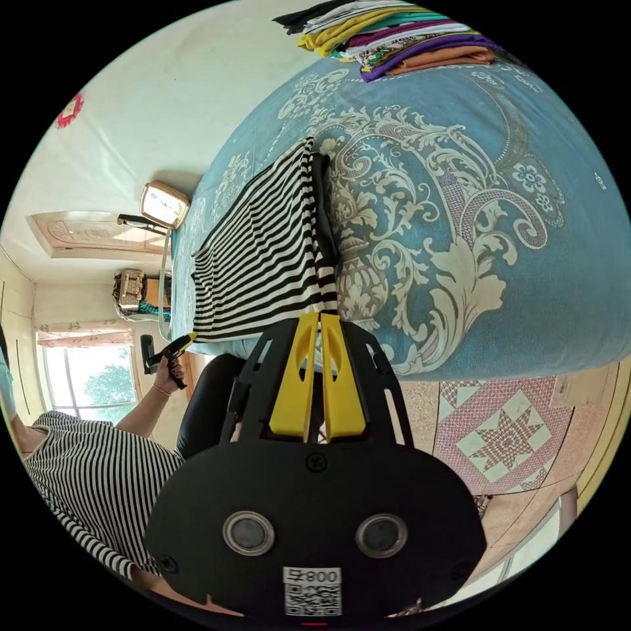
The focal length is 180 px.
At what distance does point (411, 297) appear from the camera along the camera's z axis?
136 millimetres

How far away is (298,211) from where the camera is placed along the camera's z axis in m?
0.210

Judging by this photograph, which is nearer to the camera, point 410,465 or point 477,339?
point 410,465

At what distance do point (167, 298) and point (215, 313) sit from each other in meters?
2.326

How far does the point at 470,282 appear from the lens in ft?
0.341

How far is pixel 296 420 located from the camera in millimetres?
61

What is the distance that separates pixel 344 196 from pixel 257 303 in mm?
194

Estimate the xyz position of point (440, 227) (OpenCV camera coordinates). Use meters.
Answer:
(0.100, -0.073, 0.117)

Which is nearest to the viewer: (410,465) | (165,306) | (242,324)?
(410,465)

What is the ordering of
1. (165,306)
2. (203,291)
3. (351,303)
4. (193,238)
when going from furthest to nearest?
1. (165,306)
2. (193,238)
3. (203,291)
4. (351,303)

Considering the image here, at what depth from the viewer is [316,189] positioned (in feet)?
0.621

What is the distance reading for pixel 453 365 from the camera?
0.395 ft

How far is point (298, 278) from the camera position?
21.4 centimetres

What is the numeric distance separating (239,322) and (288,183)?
247mm

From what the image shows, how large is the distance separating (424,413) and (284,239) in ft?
2.205

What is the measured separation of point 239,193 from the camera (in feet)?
1.230

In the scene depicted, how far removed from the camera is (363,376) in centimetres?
7.7

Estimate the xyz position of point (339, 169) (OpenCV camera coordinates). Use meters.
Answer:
(0.030, -0.187, 0.184)

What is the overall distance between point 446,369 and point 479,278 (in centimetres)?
7.6

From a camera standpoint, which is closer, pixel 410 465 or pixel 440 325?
pixel 410 465

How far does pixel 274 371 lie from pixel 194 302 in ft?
2.194

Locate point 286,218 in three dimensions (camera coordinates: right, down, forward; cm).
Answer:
(-4.1, -14.3, 23.8)
